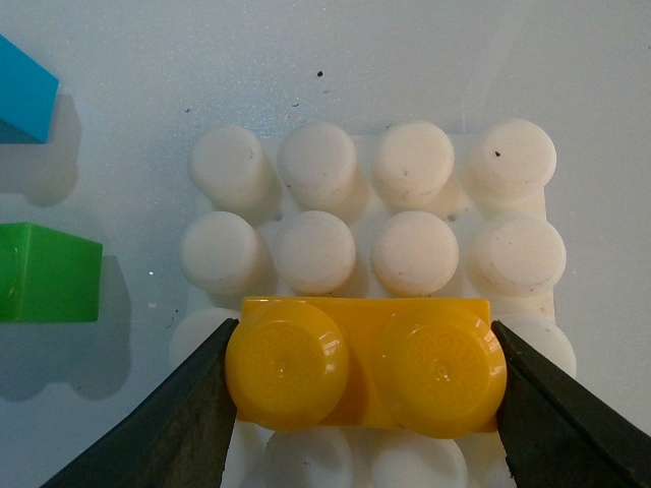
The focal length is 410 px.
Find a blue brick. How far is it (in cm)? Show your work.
Pixel: (23, 96)
Edge pixels: (29, 57), (29, 142)
Apparent size = 142 − 57 = 85 px
True size ≈ 3.3 cm
Distance from the camera = focal length × true size ÷ apparent size = 410 × 3.3 ÷ 85 = 15.9 cm
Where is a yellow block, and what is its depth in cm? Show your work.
Pixel: (366, 376)
Edge pixels: (225, 364), (505, 370)
Apparent size = √((505 − 225)² + (370 − 364)²) = 280 px
True size ≈ 5.5 cm
Distance from the camera = focal length × true size ÷ apparent size = 410 × 5.5 ÷ 280 = 8.1 cm
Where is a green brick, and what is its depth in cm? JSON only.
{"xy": [47, 272], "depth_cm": 12.9}
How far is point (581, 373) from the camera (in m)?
0.134
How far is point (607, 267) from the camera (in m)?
0.139
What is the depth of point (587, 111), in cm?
15.0
